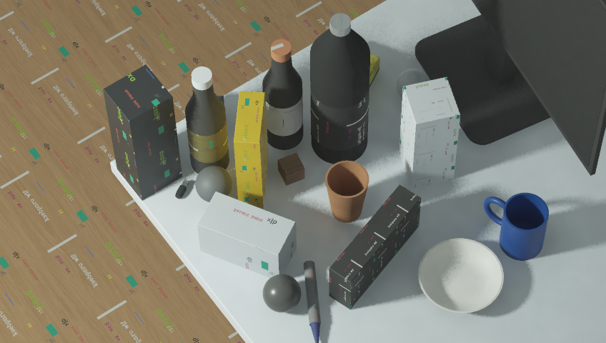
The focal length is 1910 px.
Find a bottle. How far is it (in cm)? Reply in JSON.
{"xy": [339, 92], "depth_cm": 277.8}
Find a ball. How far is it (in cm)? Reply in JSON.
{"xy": [281, 293], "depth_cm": 276.6}
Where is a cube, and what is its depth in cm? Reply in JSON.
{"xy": [291, 168], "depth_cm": 290.5}
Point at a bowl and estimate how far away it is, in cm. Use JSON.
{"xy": [461, 275], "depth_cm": 283.5}
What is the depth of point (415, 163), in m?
2.86
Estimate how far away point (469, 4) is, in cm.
310.6
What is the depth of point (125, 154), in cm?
285.0
